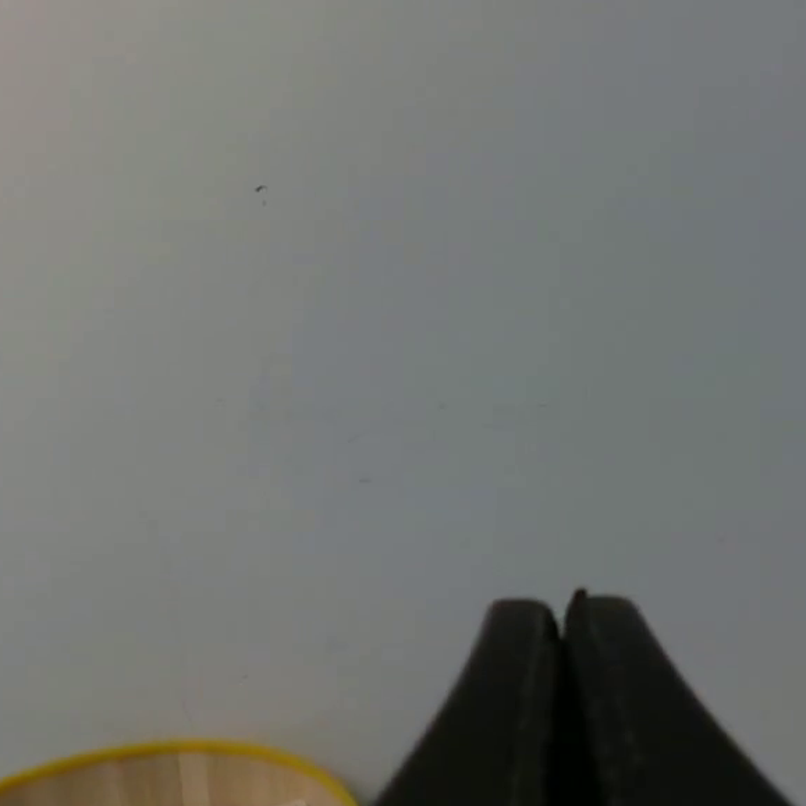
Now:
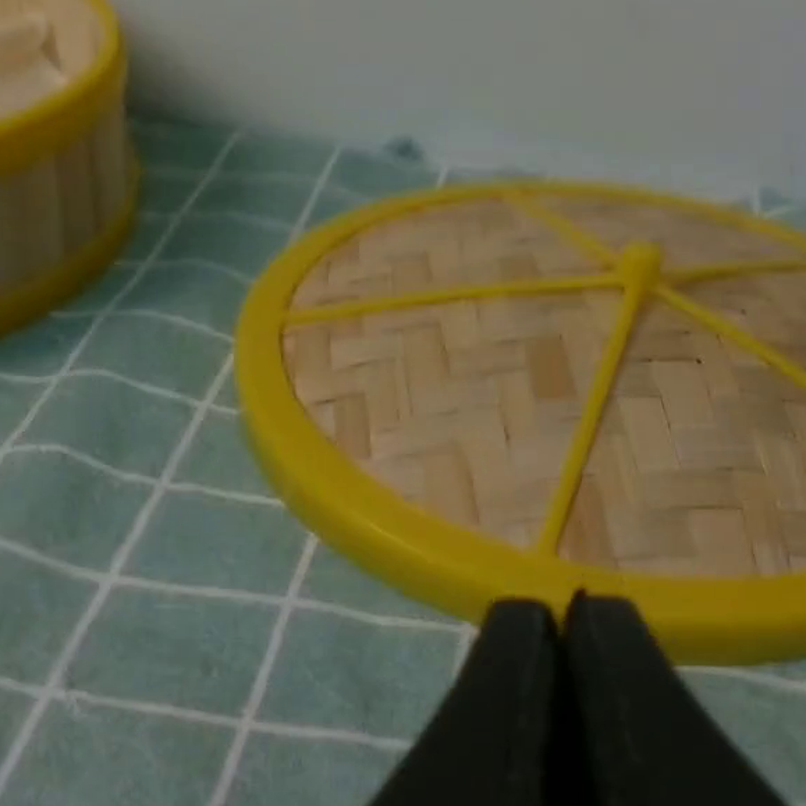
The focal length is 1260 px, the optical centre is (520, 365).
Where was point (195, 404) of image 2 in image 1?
out of view
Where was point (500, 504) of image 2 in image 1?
out of view
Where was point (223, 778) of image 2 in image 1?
out of view
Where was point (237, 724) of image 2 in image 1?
out of view
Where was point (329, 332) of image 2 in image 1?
out of view
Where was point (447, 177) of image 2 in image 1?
out of view
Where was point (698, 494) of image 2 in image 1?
out of view
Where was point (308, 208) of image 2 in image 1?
out of view
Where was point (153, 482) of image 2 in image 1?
out of view
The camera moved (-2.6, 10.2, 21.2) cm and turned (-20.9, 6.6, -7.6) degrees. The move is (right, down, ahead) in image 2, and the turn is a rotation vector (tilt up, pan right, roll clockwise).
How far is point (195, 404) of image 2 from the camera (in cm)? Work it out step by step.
Match in image 1: out of view, so can't triangulate
Depth by eye ≈ 40.3 cm
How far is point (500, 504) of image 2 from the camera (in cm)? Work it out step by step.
Match in image 1: out of view, so can't triangulate
Depth by eye ≈ 34.9 cm
